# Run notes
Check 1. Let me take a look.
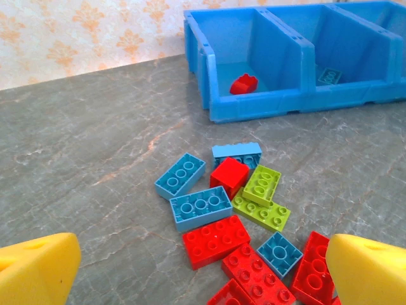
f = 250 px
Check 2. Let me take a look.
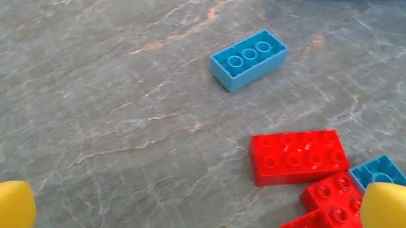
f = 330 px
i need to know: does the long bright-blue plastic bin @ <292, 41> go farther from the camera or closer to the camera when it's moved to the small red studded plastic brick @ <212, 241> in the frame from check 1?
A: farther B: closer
B
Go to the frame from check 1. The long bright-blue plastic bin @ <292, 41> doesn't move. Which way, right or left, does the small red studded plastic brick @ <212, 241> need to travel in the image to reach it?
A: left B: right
B
